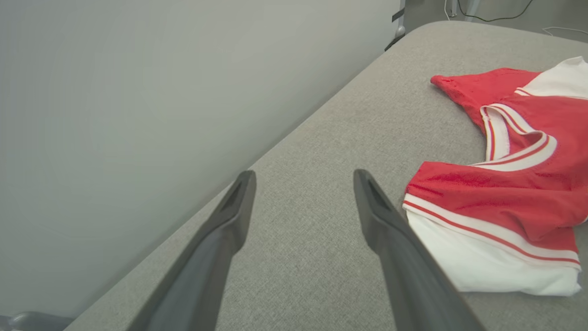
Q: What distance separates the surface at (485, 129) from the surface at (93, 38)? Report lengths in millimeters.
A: 526 millimeters.
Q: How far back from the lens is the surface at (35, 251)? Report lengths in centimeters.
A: 41.2 centimeters.
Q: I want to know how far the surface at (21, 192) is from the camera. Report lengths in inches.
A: 13.9 inches.
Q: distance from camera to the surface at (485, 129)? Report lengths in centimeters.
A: 29.2 centimeters.
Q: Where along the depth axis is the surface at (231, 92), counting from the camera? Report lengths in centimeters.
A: 50.1 centimeters.
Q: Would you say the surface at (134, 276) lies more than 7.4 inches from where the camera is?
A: Yep.
